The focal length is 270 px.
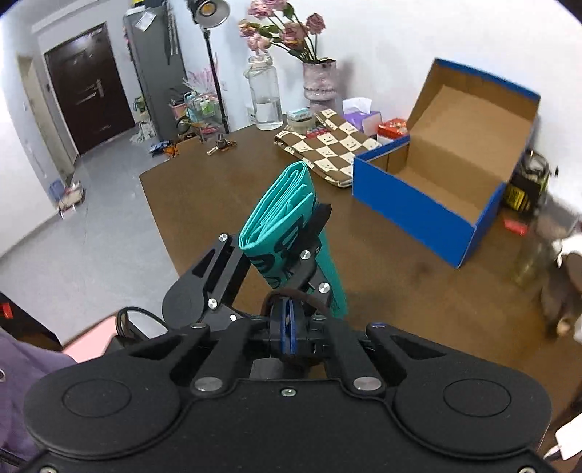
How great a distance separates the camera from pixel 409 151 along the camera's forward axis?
61.7cm

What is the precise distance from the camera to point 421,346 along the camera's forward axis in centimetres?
7.1

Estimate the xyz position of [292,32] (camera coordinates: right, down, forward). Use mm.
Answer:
(16, -638, 670)

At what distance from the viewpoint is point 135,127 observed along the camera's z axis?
11.805 feet

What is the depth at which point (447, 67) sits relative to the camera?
0.50 metres

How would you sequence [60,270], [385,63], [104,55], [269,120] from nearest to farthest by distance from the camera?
[385,63] < [269,120] < [60,270] < [104,55]

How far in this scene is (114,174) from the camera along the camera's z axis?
8.875 feet

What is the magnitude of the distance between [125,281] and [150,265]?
0.677 ft

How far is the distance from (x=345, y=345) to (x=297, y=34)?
89.8 cm

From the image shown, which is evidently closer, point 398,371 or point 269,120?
point 398,371

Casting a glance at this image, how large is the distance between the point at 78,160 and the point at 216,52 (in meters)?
3.41

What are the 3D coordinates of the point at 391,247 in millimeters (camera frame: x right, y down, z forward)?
(194, 19, 481)

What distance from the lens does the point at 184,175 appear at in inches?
30.56

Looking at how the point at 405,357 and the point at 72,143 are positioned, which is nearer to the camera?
the point at 405,357

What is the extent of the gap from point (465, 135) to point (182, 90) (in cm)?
292.7

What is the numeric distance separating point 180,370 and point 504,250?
60.6cm

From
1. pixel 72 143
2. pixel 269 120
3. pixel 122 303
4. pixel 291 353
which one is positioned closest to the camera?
pixel 291 353

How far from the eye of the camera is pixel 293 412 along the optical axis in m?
0.05

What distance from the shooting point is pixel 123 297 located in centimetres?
142.0

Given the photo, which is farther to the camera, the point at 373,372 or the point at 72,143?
the point at 72,143

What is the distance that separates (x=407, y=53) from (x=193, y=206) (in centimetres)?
75.0

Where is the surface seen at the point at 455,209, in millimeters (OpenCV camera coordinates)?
(382, -63, 530)

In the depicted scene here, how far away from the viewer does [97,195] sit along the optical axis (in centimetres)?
239.7
